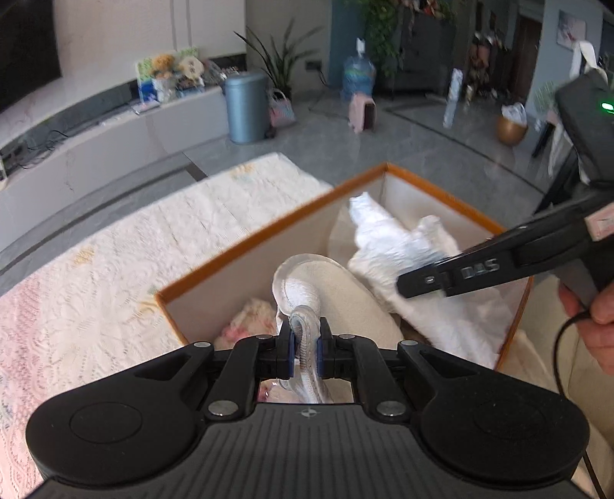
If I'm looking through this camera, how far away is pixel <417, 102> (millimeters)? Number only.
2318
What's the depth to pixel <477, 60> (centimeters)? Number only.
294.3
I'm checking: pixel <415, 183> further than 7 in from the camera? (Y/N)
Y
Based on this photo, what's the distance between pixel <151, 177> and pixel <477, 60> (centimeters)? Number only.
451.0
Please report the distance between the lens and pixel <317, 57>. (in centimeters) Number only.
186.3
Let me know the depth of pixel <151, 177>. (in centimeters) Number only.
126.8
